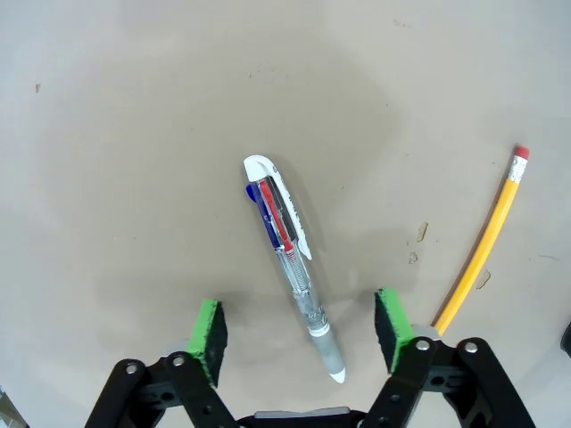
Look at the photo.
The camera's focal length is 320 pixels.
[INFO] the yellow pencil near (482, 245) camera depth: 14 cm
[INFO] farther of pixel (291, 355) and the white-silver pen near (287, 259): pixel (291, 355)
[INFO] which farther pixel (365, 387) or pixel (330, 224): pixel (365, 387)
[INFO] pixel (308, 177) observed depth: 13 cm
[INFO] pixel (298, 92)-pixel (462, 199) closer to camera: pixel (298, 92)
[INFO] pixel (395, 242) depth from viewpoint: 14 cm
